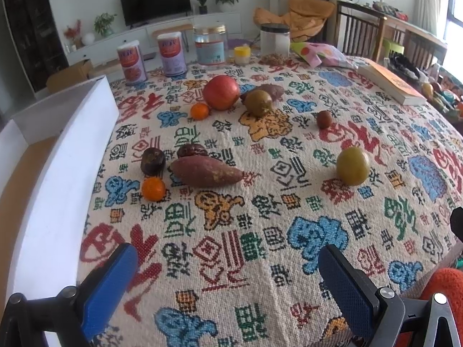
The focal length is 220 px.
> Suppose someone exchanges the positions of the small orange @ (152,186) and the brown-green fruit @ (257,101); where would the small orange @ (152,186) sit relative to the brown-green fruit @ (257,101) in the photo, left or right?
right
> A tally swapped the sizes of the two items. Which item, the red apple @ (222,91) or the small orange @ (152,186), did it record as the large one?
the small orange
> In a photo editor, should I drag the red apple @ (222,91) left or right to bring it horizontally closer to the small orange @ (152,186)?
left
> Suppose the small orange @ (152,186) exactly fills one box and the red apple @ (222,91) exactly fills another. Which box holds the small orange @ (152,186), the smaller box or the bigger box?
the smaller box
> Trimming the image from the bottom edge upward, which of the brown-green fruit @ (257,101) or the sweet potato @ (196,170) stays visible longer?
the brown-green fruit
